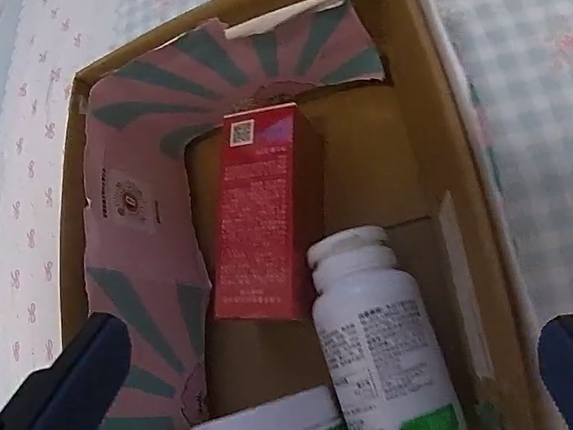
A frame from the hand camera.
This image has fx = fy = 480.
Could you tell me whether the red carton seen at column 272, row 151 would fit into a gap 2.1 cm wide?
No
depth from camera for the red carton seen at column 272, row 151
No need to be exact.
Roughly 23 cm
